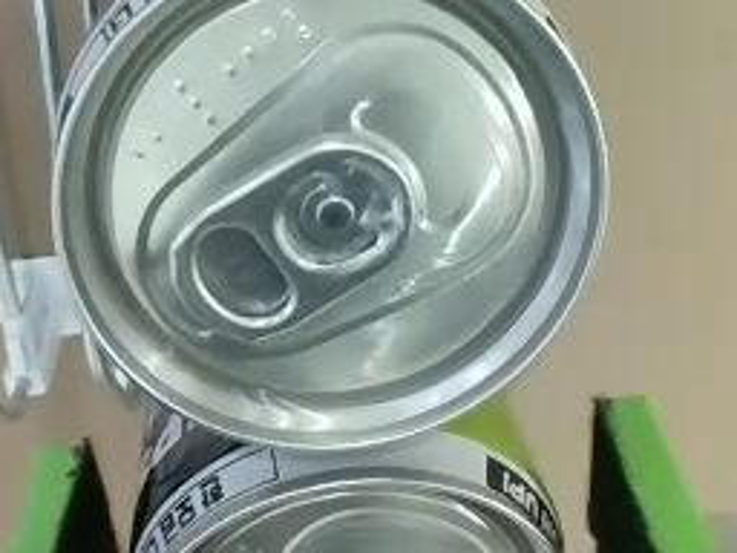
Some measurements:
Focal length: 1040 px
For this image, determine the depth of the spot at pixel (x=487, y=145).
1: 71 mm
2: 99 mm
3: 196 mm
4: 140 mm
2
Of the two, the spot at pixel (x=96, y=393) and the spot at pixel (x=99, y=257), which is closest to the camera?
1: the spot at pixel (x=96, y=393)
2: the spot at pixel (x=99, y=257)
2
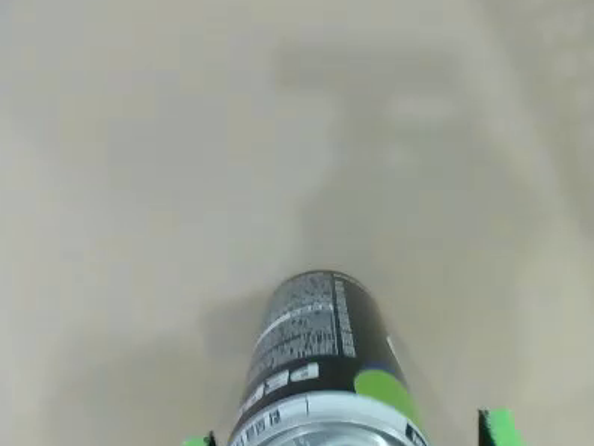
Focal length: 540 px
For this image, determine the depth of the spot at pixel (x=120, y=130).
1: 53 mm
2: 529 mm
3: 115 mm
4: 246 mm
4
Of the two, the can at (x=320, y=419) and the spot at pixel (x=344, y=186), which is closest to the camera?
1: the can at (x=320, y=419)
2: the spot at pixel (x=344, y=186)
1
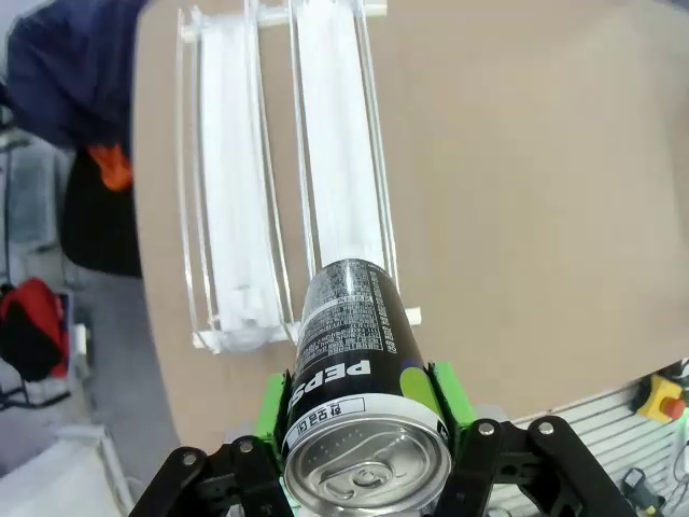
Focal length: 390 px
For this image, determine the depth of the black Pepsi can at (x=361, y=357).
1: 128 mm
2: 213 mm
3: 77 mm
4: 356 mm
1
Of the two, the spot at pixel (x=361, y=395) and the spot at pixel (x=591, y=217), which is closest to the camera?
1: the spot at pixel (x=361, y=395)
2: the spot at pixel (x=591, y=217)
1
